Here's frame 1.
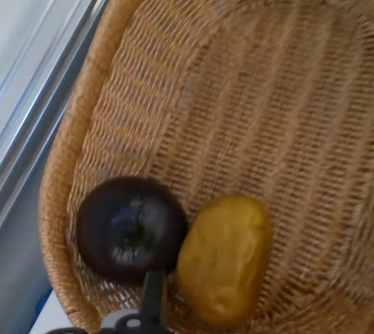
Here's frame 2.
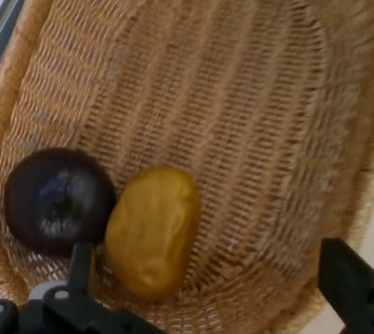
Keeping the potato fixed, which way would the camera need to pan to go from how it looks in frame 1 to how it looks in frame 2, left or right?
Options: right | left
right
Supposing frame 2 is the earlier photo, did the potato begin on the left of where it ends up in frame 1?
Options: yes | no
yes
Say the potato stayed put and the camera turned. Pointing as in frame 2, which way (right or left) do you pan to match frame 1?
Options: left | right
left
